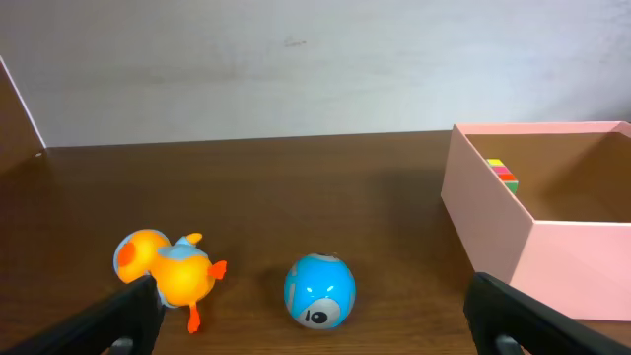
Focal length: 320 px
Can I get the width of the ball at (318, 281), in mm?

56 mm

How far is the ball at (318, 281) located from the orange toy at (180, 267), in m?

0.121 m

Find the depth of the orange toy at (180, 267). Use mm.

271 mm

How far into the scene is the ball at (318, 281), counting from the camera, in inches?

9.6 in

